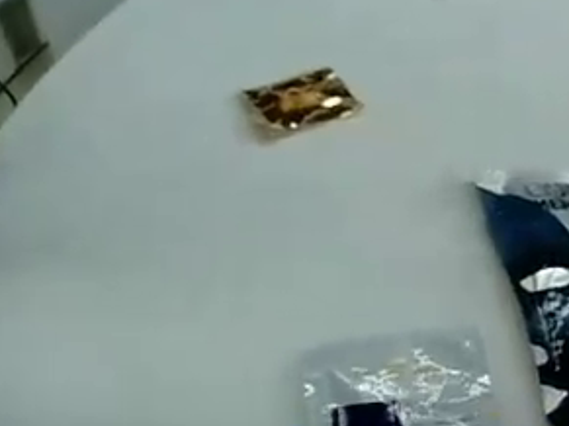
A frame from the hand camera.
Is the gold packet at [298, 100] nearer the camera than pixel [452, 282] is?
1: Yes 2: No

2

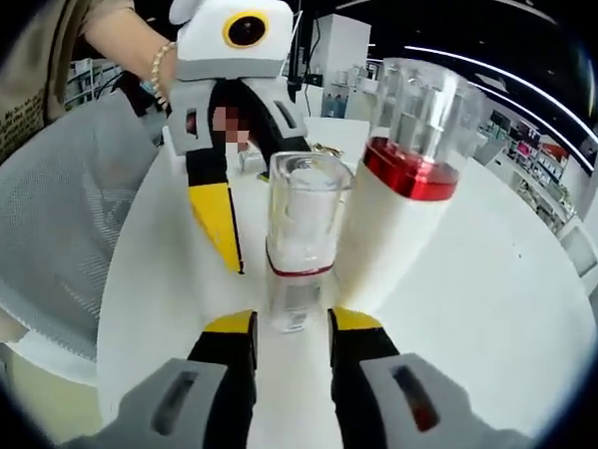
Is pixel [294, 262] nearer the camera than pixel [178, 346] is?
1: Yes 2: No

1

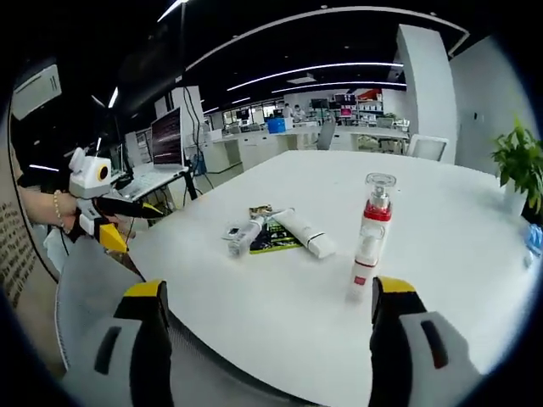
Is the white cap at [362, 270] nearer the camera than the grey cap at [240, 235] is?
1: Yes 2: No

1

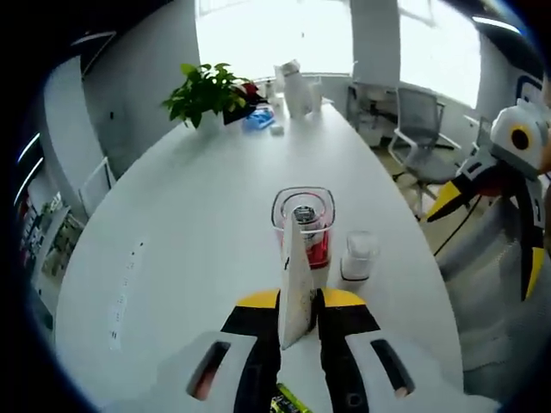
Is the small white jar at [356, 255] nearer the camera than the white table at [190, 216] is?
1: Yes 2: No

1

